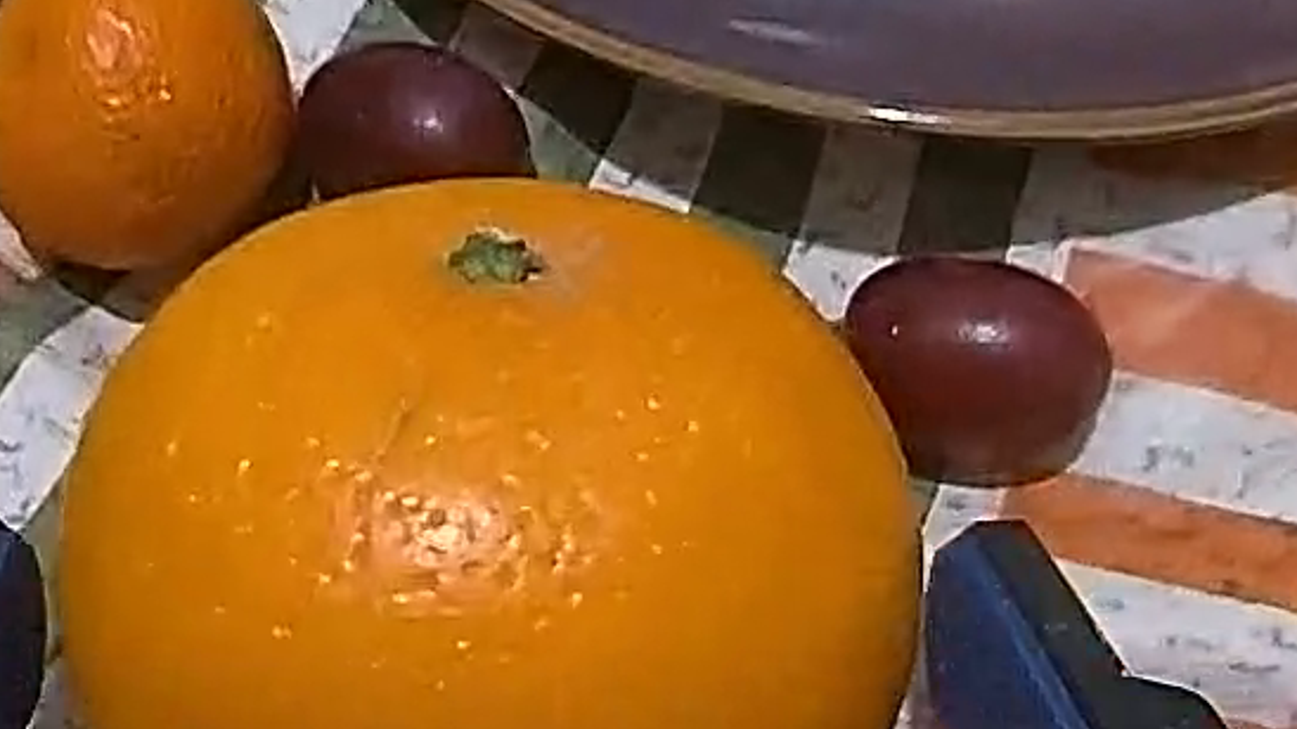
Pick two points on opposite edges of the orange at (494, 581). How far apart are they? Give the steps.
True size ≈ 6.1 cm
Edge pixels: (57, 581), (919, 581)
Size in pixels = 919 - 57 = 862 px
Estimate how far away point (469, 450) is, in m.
0.089
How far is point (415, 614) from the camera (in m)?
0.084
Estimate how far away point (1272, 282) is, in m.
0.141
